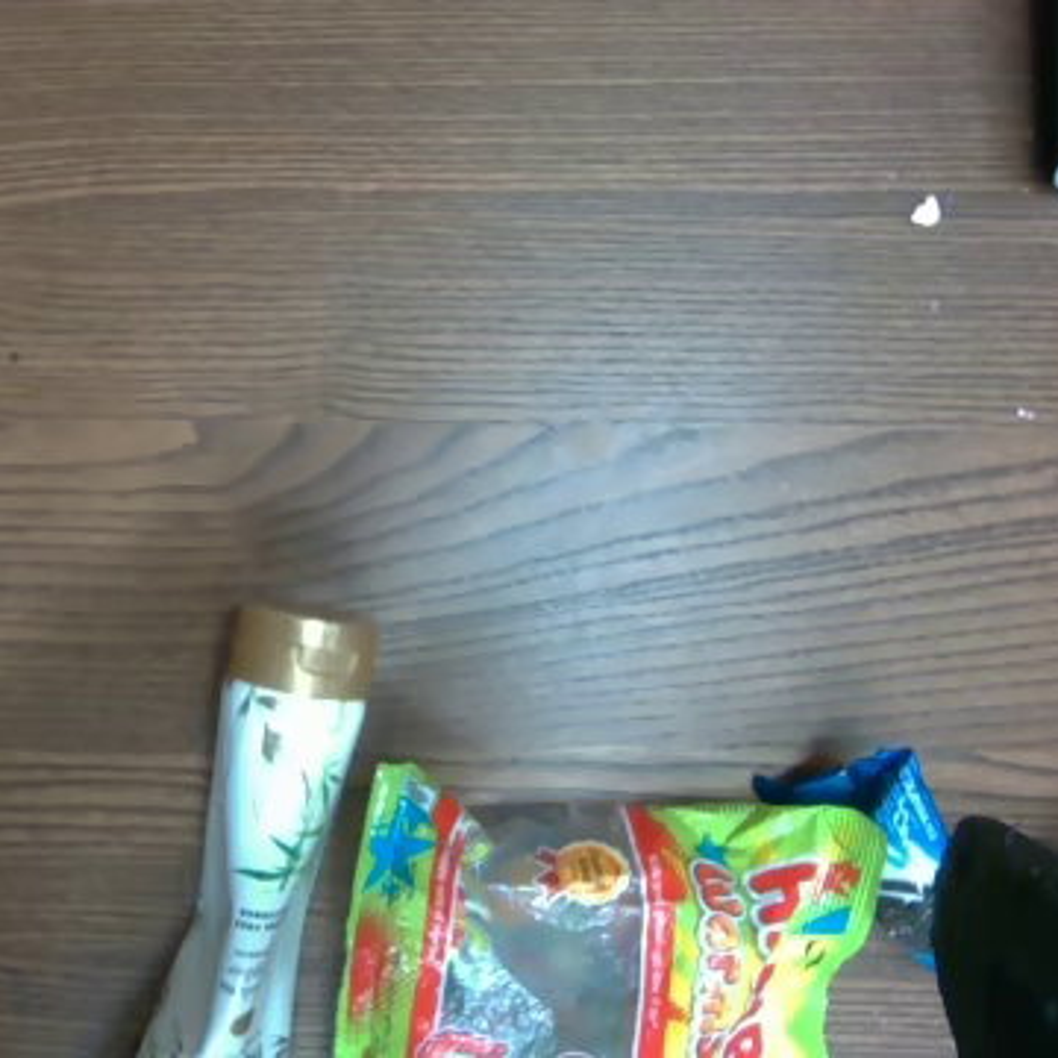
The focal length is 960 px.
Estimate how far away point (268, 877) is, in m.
0.295
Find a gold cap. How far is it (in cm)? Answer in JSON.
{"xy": [304, 650], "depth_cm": 30.3}
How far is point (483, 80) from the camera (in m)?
0.365
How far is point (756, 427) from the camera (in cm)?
35.8
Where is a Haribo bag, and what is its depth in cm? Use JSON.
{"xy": [598, 930], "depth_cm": 30.5}
